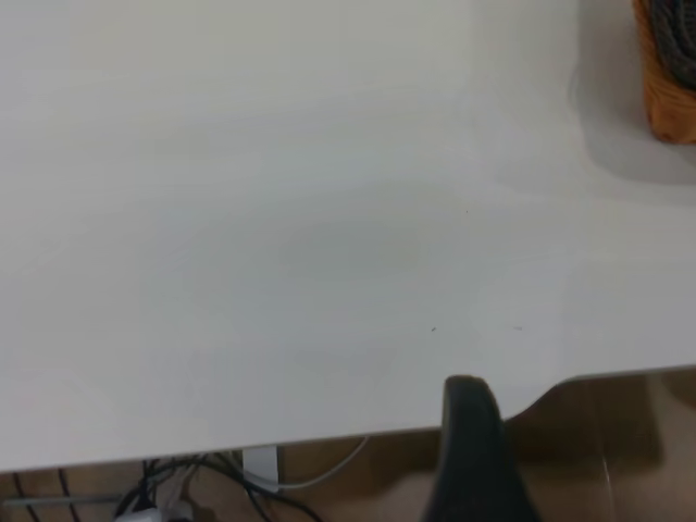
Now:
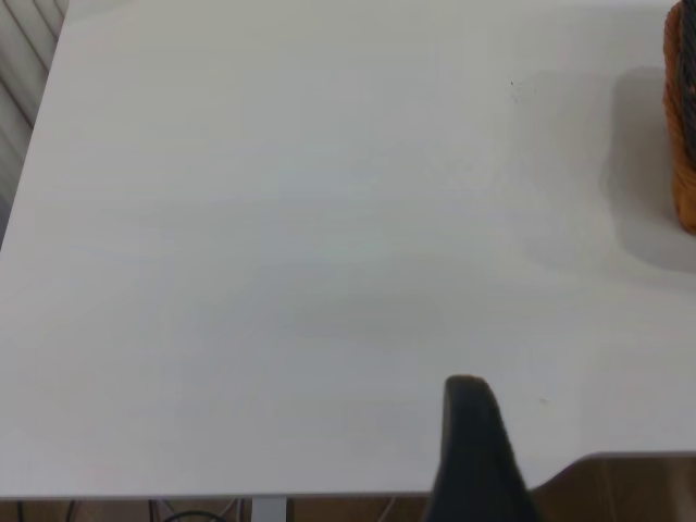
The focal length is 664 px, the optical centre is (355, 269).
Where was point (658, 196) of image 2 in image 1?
[629, 104]
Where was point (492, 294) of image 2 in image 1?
[462, 222]
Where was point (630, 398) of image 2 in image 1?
[605, 318]
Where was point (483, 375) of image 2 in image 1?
[458, 307]
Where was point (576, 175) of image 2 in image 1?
[544, 88]
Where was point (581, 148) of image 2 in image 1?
[547, 58]
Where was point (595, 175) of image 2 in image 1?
[563, 87]
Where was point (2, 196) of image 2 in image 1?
out of view
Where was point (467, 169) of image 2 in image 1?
[429, 89]
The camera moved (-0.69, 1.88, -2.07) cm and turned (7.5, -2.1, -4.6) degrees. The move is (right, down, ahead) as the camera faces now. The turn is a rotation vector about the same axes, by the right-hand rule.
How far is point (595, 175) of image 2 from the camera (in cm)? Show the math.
Same point in image 1: (563, 87)
Lens distortion: small
Corrected for the turn = (563, 87) rotated by (-7.5, 2.1, 4.6) degrees = (595, 194)
Shift in y = 194 - 175 = 19 px
Pixels from centre = 194 - 269 = -75 px
Depth = (focal length × move down - pixels from centre × move ahead) / shift = (664 × 1.88 - (-75) × (-2.07)) / 19 = (1248.32 - 155.25) / 19 = 1093.07 / 19 = 57.5 cm
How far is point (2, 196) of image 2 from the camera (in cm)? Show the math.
Same point in image 1: out of view, so can't triangulate
Estimated depth ≈ 65.2 cm
